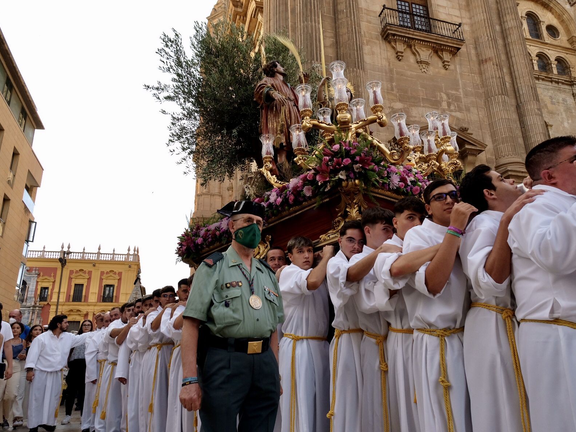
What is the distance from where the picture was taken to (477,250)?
2.57 m

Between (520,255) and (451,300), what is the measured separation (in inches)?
24.3

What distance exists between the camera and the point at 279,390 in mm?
2979

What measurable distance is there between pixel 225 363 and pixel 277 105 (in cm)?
599

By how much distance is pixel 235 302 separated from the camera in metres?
2.89

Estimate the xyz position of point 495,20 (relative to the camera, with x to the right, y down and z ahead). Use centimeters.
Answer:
(813, -764, 1765)

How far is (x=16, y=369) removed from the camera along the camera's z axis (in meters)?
8.83

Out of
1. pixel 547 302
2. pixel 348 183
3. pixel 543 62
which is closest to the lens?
pixel 547 302

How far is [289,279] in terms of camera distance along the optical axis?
3.87 metres

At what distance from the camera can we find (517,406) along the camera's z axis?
2374 mm

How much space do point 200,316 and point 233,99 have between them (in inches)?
358

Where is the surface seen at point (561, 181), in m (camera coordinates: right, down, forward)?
(1.45, -0.18, 2.38)

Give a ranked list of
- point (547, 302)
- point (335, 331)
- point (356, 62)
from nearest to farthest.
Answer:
1. point (547, 302)
2. point (335, 331)
3. point (356, 62)

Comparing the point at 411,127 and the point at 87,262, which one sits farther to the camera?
the point at 87,262

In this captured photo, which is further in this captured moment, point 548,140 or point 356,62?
point 356,62

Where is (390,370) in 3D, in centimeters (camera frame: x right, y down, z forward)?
(75, 112, 332)

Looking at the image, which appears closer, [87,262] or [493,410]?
[493,410]

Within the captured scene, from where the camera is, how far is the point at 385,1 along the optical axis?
16538 millimetres

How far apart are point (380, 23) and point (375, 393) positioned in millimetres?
15033

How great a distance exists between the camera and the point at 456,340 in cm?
279

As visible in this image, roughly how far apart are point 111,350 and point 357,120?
5.54 metres

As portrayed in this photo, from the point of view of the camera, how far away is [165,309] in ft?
18.7

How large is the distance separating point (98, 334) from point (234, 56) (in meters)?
7.23
